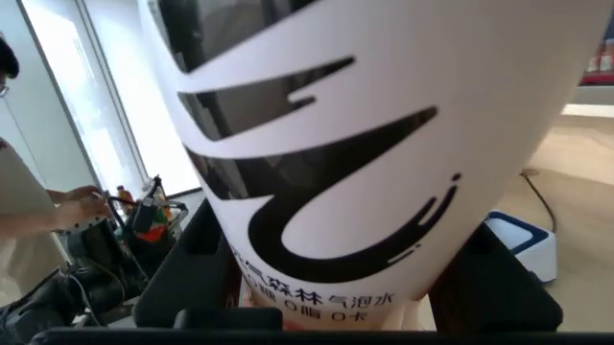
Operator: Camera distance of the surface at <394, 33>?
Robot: The range from the camera to the surface at <394, 33> is 38 mm.
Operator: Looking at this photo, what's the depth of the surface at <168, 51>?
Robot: Relative to the camera, the surface at <168, 51> sits at a depth of 46 mm.
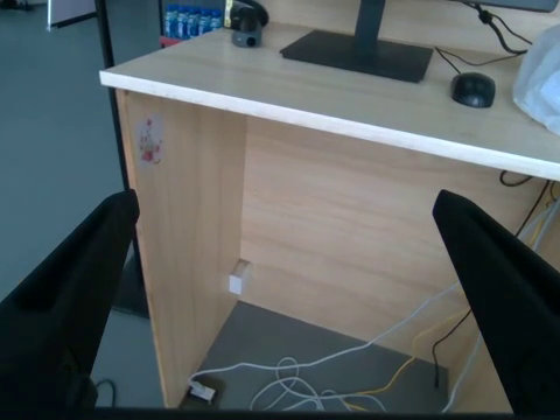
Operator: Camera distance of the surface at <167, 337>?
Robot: The range from the camera to the surface at <167, 337> is 958 mm.
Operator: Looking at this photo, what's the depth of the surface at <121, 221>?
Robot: Relative to the camera, the surface at <121, 221> sits at a depth of 113 mm.
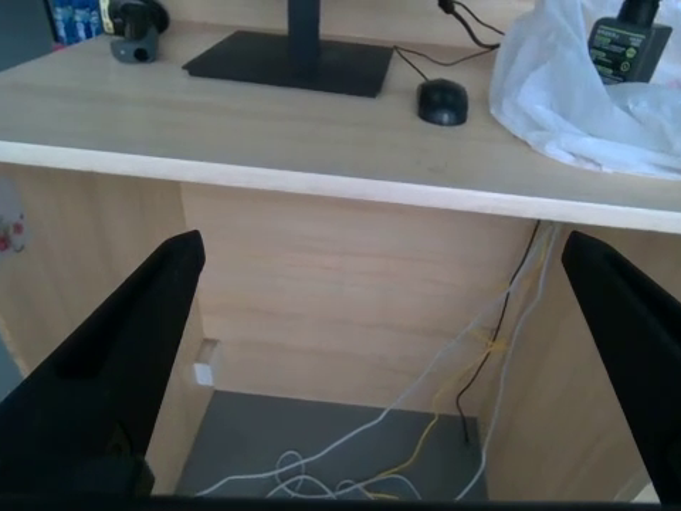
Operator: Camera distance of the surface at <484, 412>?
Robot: The range from the camera to the surface at <484, 412> is 1155 mm.
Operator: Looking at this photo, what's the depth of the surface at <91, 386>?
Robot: Relative to the camera, the surface at <91, 386> sits at a depth of 78 mm.
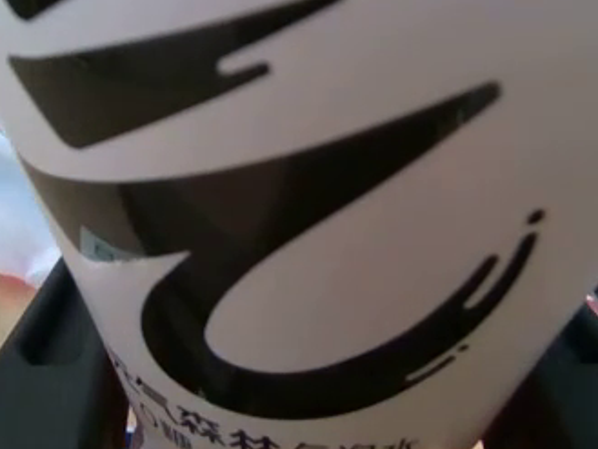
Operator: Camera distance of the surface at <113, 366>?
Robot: The range from the camera to the surface at <113, 366> is 83 mm.
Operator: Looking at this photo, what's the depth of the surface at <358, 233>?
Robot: Relative to the camera, the surface at <358, 233> sits at a depth of 52 mm.
